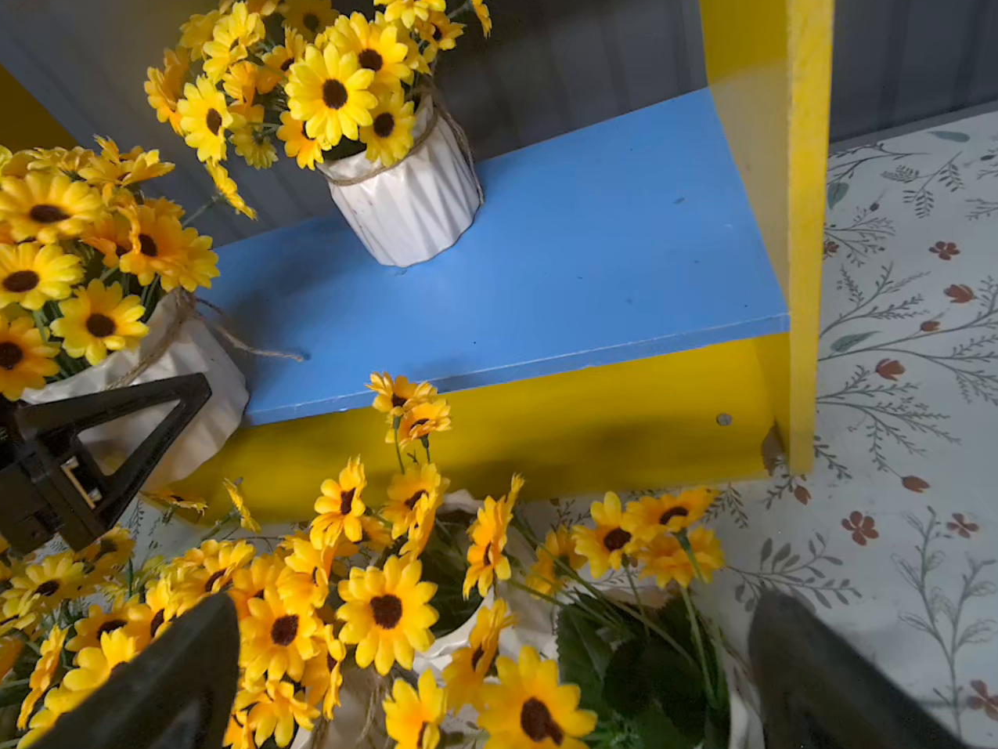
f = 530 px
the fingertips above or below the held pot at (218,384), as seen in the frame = Below
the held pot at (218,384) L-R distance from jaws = Left 17.2 cm
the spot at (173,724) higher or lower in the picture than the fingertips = Lower
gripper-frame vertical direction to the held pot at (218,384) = Down
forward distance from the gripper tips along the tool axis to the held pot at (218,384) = 20.2 cm
